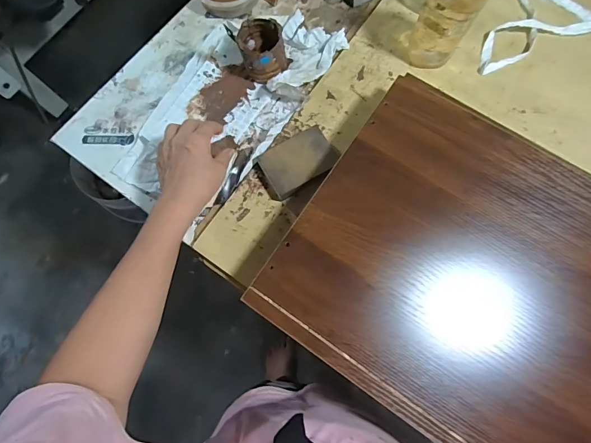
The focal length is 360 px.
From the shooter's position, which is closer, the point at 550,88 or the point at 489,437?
the point at 489,437

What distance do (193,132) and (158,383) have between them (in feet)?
3.43

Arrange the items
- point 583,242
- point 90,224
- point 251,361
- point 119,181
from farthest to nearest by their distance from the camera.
point 90,224, point 251,361, point 119,181, point 583,242

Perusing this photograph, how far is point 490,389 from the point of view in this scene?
0.38m

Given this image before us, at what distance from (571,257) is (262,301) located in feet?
1.15

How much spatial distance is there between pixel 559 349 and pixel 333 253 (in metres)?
0.26

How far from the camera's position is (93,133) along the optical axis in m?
0.56

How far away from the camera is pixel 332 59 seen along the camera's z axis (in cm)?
56.6

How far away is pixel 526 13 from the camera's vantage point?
570 millimetres

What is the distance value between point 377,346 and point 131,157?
43.8cm

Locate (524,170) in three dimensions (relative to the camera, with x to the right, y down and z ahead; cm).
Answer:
(27.7, -6.3, 43.3)

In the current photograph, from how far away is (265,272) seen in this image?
1.347 feet

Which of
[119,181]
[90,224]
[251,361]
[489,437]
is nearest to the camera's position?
[489,437]

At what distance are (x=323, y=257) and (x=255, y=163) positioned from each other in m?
0.19

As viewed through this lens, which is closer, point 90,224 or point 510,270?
point 510,270

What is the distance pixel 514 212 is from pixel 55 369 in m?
0.50

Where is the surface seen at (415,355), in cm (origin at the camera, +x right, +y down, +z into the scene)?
(12.7, 14.1, 38.8)

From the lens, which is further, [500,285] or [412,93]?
[412,93]

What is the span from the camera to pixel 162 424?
3.827 feet

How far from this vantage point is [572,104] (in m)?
0.54

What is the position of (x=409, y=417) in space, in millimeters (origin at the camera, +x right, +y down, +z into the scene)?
(115, 196, 374)

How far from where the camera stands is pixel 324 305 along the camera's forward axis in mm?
402

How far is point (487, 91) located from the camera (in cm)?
54.9
